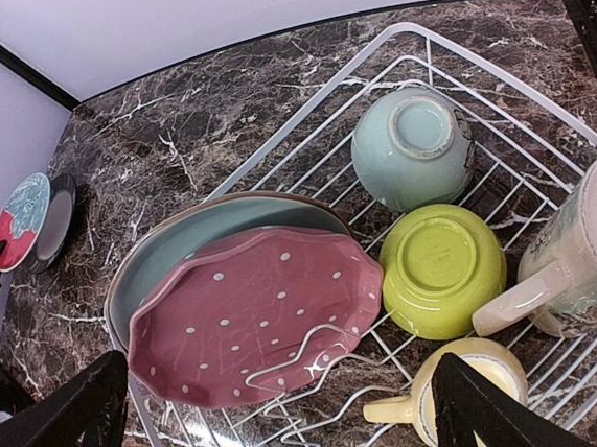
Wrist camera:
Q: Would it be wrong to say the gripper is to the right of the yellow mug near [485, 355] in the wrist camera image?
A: yes
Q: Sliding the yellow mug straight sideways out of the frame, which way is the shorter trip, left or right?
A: right
